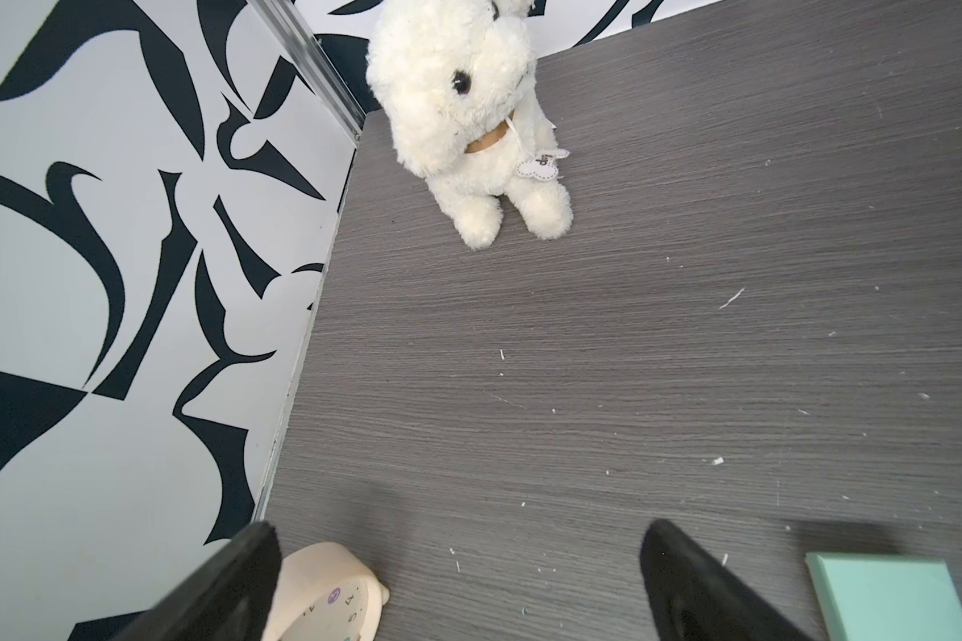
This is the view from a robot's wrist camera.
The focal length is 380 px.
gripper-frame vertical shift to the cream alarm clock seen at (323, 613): Down by 18.7cm.
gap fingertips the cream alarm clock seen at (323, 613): 22.3cm.
